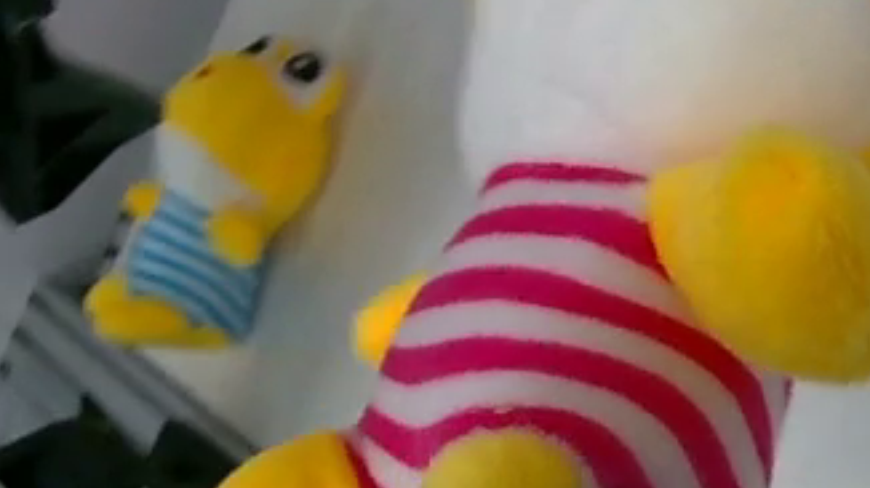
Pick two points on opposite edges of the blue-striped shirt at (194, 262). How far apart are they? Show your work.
Physical span ≈ 8.0 cm
Edges: (131, 231), (258, 294)
Apparent span = √((258 − 131)² + (294 − 231)²) = 142 px
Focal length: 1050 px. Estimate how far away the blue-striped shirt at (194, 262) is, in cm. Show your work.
Depth = focal length × physical span ÷ apparent span = 1050 × 8.0 ÷ 142 = 59.2 cm
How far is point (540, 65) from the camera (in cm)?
15.8
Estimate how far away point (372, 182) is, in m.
0.607
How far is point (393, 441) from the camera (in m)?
0.152
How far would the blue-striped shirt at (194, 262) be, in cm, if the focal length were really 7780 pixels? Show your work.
Depth = focal length × physical span ÷ apparent span = 7780 × 8.0 ÷ 142 = 438.3 cm
